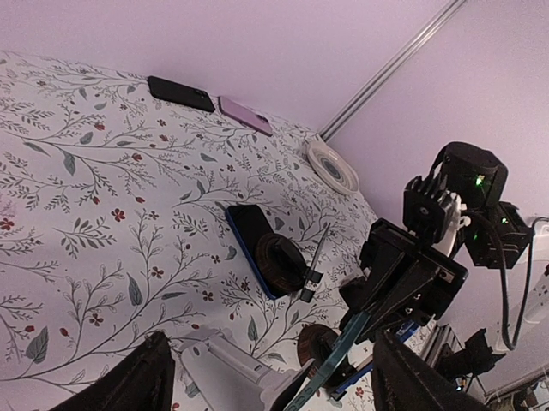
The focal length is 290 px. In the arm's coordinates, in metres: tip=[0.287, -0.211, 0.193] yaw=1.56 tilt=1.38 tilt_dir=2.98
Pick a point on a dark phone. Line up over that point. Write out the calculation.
Dark phone: pixel (249, 223)
Spot straight below the gripper: (134, 399)
Gap right in the image ≈ 0.090 m
Gap up in the image ≈ 0.265 m
Image right, in the arm's axes = (cos(yaw), sin(yaw)) = (cos(1.56), sin(1.56)) = (0.011, 1.000)
Image up, in the arm's axes = (-sin(yaw), cos(yaw)) = (-1.000, 0.011)
Move = gap right × image right + gap up × image up = 0.090 × (0.011, 1.000) + 0.265 × (-1.000, 0.011) = (-0.264, 0.093) m
Target = tip + move = (0.287, -0.211) + (-0.264, 0.093) = (0.023, -0.118) m
Length of the move = √((-0.264)² + 0.093²) = 0.280 m
Already lined up (within 0.02 m)? 0.280 ≥ 0.02, so no
